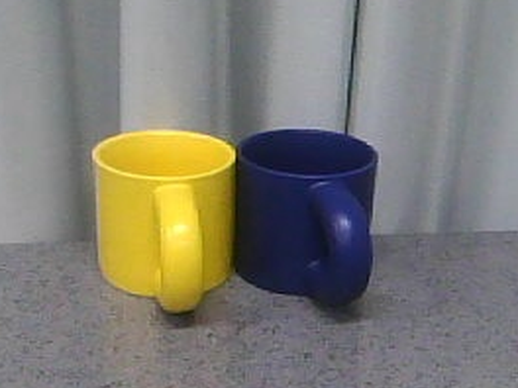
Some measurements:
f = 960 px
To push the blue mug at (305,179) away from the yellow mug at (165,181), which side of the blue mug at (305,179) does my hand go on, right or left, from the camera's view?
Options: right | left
left

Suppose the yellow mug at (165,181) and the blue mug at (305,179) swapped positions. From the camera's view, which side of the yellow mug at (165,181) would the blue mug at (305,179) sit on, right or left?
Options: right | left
left

